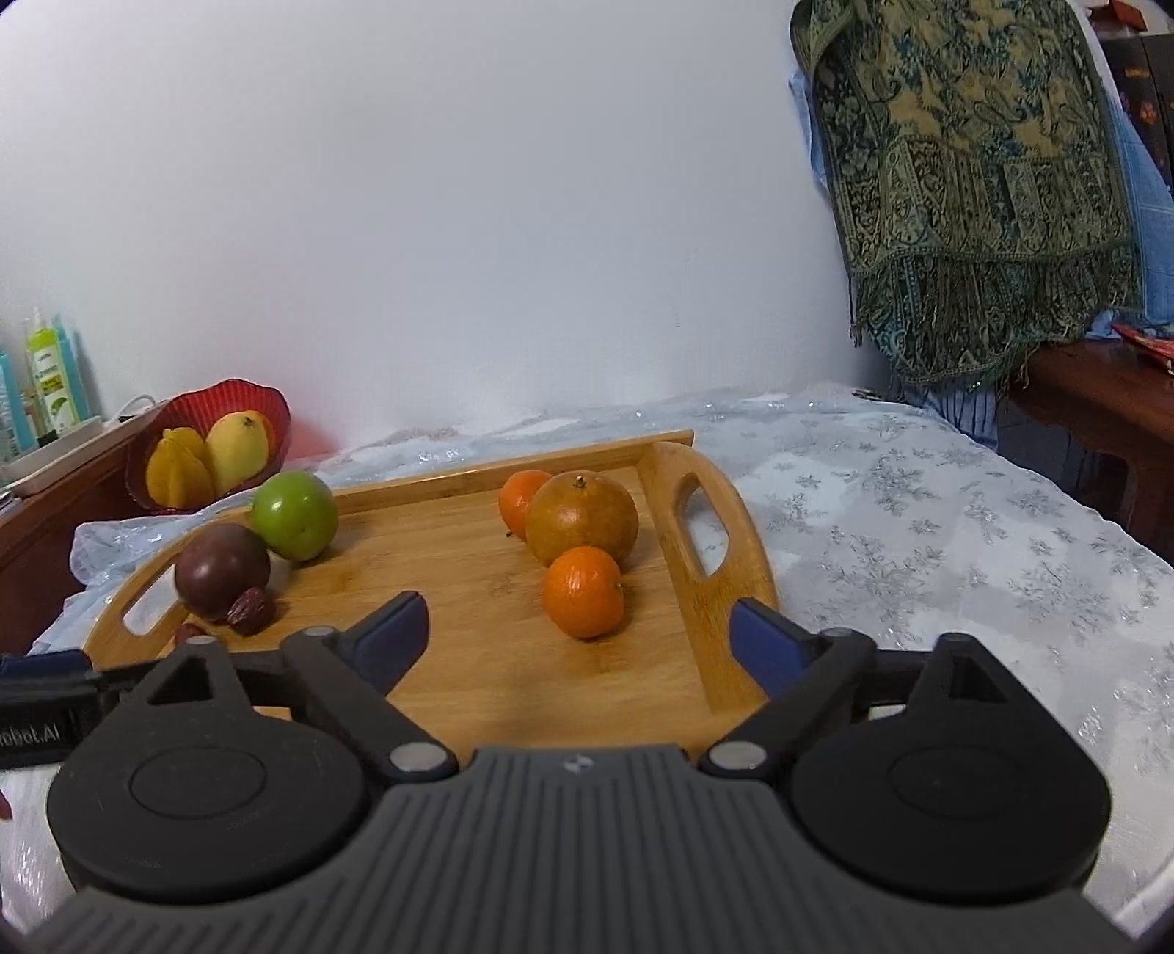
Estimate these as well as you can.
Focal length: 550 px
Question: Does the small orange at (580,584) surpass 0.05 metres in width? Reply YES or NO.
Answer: NO

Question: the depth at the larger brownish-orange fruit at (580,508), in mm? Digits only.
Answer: 242

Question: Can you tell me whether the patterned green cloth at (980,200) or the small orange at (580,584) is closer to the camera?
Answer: small orange

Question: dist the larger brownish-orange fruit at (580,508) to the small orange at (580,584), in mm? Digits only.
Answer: 44

